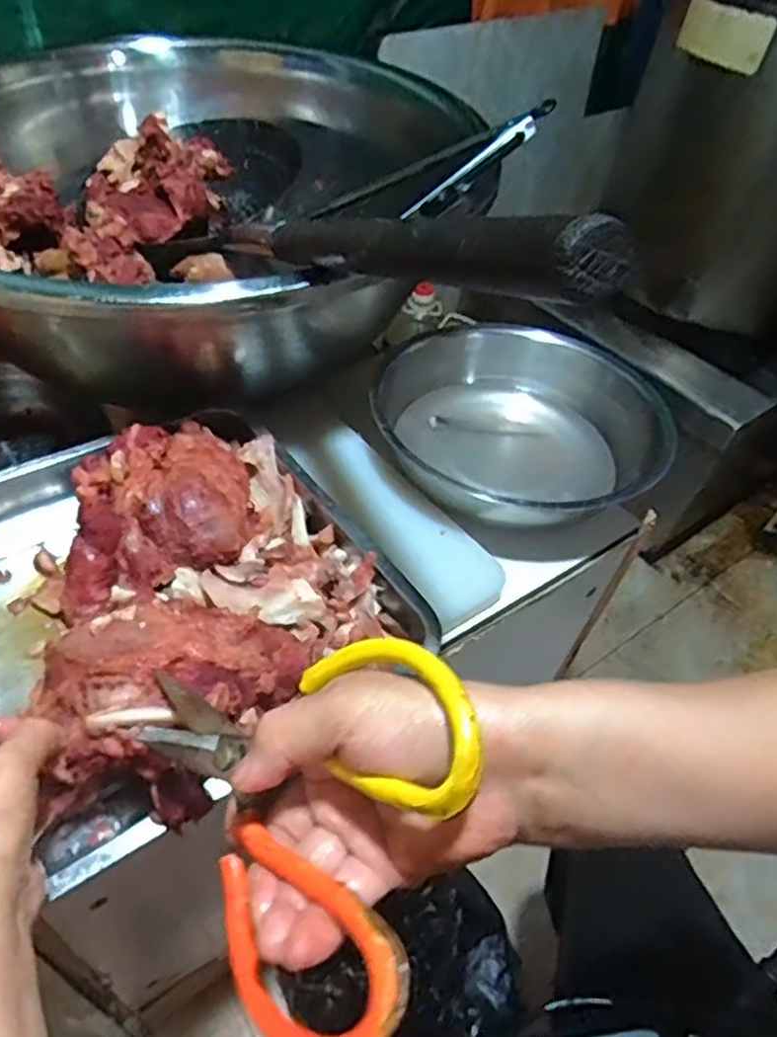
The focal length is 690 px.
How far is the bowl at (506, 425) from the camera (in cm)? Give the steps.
Opposite edges: (376, 425), (677, 427)
True size ≈ 29.9 cm
Size in the image = sqrt((677 - 376)^2 + (427 - 425)^2) = 301 px
Distance = focal length * true size / size in the image = 690 * 29.9 / 301 = 68.5 cm
